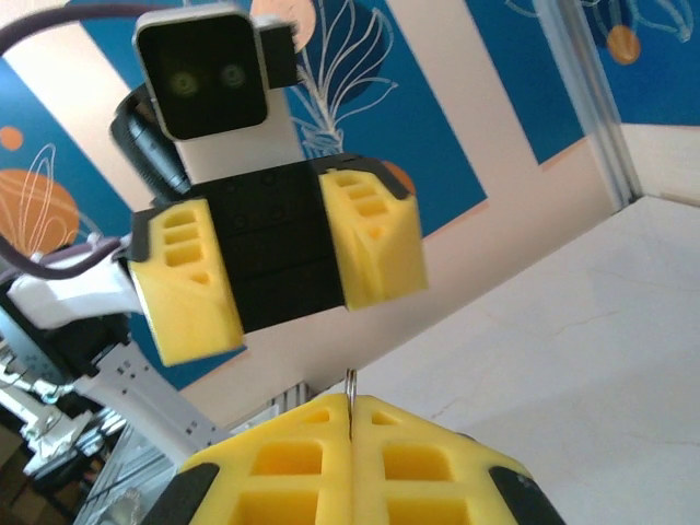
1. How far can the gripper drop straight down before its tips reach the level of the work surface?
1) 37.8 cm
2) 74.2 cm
1)
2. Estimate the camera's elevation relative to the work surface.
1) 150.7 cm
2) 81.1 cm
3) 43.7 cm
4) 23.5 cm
3)
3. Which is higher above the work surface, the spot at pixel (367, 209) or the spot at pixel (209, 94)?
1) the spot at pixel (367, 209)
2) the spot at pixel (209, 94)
2)
